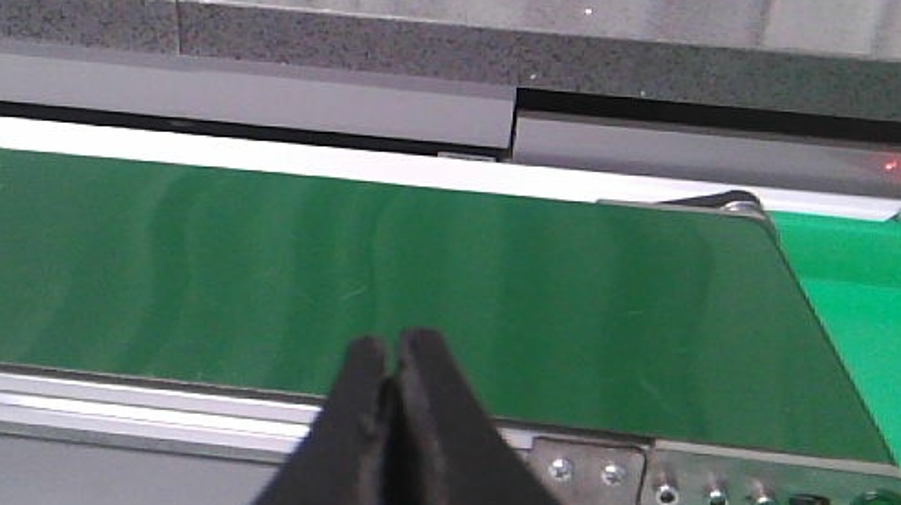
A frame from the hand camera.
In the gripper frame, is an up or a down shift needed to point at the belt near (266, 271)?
Down.

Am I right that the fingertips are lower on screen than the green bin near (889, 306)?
Yes.

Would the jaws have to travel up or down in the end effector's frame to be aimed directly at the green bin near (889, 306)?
Down.

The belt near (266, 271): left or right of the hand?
Left.

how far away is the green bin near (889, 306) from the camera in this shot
46.9cm.

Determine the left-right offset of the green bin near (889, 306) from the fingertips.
25.3cm to the right.

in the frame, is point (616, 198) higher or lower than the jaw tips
Higher.

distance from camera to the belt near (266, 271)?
34.4cm.

